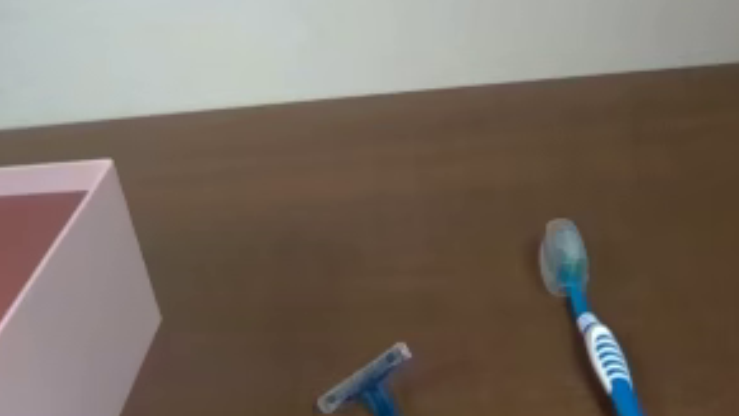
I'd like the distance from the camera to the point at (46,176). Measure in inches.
14.7 inches.
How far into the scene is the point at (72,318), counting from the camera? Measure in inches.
12.9 inches.
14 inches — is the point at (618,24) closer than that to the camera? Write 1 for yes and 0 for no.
0
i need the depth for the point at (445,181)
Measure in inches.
19.9 inches.
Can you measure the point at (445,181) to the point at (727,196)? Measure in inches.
6.2 inches.
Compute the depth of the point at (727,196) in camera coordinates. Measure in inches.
17.9 inches.
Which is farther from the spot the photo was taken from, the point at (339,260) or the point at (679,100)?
The point at (679,100).
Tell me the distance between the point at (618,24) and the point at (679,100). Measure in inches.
3.0 inches.
